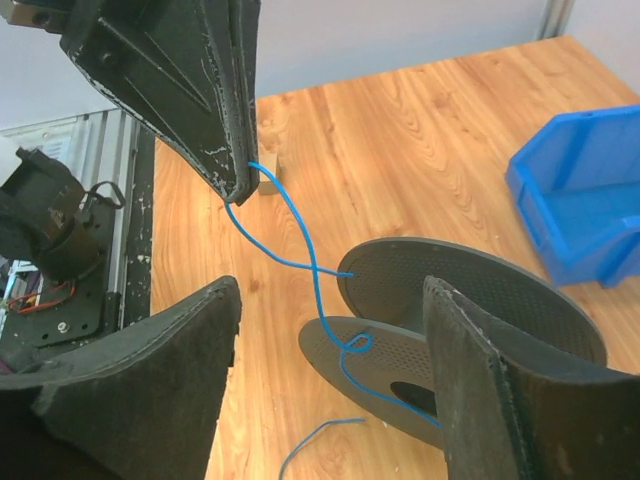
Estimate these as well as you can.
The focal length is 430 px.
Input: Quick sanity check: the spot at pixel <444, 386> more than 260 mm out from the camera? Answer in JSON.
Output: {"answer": false}
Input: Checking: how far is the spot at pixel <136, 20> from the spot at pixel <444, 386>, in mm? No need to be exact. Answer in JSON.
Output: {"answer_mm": 167}
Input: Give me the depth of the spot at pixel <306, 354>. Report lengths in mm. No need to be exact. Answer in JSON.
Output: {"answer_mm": 320}
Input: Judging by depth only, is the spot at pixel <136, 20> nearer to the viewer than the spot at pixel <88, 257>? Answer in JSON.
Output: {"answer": true}
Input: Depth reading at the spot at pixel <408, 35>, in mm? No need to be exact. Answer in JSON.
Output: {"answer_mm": 690}
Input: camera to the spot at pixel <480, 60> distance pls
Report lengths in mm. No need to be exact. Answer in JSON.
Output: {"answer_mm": 692}
